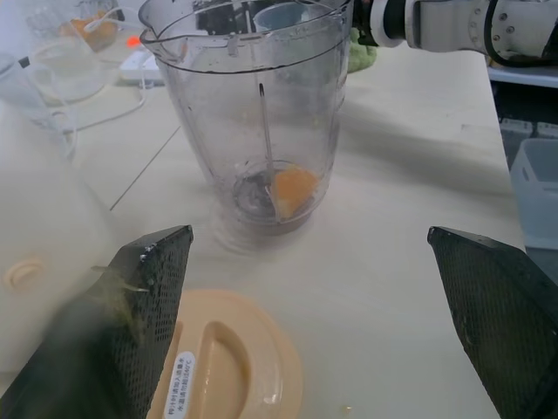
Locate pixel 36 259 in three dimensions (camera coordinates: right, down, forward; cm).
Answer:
(-14.0, 2.7, 19.7)

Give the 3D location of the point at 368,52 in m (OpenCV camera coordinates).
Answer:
(0.139, -0.246, 0.524)

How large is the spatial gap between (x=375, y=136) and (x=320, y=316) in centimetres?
22.9

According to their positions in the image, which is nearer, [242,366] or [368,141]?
[242,366]

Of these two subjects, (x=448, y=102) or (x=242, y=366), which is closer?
(x=242, y=366)

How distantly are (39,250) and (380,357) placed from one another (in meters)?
0.217

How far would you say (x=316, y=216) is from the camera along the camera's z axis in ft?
1.027

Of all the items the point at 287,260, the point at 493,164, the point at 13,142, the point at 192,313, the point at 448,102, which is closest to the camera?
the point at 13,142

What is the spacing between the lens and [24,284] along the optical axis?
198 millimetres

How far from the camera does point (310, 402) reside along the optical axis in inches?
8.12

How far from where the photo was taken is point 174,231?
0.301 feet

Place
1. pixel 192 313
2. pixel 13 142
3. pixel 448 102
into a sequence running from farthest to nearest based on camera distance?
pixel 448 102 → pixel 192 313 → pixel 13 142

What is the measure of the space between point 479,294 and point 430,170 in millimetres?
293

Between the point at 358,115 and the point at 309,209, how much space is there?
0.626ft

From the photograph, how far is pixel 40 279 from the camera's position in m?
0.203

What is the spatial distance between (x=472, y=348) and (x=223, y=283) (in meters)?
0.214

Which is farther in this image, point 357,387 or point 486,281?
point 357,387

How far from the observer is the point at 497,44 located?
275 mm

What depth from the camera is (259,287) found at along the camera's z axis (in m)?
0.266

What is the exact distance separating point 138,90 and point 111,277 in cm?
52.5

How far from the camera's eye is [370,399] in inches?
8.02

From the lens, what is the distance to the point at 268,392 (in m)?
0.199

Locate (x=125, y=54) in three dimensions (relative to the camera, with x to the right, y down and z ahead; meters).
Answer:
(-0.267, -0.278, 0.598)
